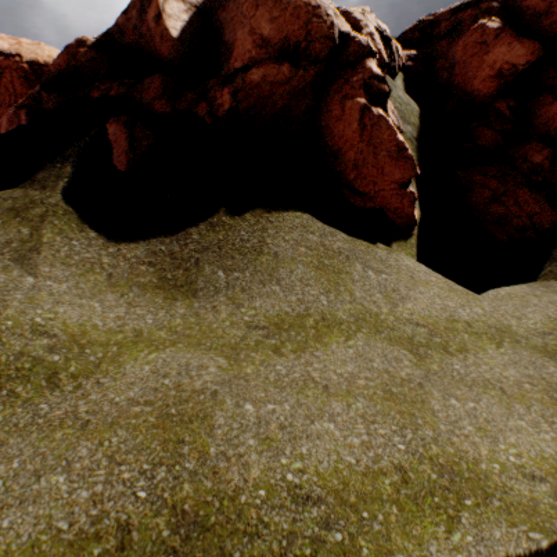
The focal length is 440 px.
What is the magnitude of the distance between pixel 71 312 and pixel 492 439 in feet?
21.5

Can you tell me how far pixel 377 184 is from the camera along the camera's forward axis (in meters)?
10.6

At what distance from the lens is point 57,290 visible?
7796mm

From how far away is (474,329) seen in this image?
842 cm

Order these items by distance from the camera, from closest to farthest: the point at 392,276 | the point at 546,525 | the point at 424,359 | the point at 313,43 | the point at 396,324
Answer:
the point at 546,525
the point at 424,359
the point at 396,324
the point at 392,276
the point at 313,43

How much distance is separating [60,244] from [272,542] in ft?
20.7

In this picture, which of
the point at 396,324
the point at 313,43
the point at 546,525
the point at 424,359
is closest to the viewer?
the point at 546,525

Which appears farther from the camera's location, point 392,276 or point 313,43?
point 313,43

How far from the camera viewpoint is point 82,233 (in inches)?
346

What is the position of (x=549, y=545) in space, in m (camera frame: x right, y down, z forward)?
(2.96, 2.89, 4.66)

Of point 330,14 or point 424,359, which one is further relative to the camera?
point 330,14

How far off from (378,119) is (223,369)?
7159 mm

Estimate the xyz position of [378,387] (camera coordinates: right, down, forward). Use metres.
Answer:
(1.50, 1.57, 6.43)

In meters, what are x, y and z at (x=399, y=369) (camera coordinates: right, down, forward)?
(1.94, 1.41, 6.89)

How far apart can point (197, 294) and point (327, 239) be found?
2.99 meters

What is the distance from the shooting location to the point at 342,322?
7.77 metres

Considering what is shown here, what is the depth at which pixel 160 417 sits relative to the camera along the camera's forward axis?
227 inches

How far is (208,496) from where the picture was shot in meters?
4.97

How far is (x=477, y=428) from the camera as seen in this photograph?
20.0ft

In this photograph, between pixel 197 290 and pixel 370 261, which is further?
pixel 370 261

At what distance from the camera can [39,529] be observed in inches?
189

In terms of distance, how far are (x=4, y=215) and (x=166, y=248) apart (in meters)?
3.15

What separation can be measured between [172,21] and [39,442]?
32.9 feet
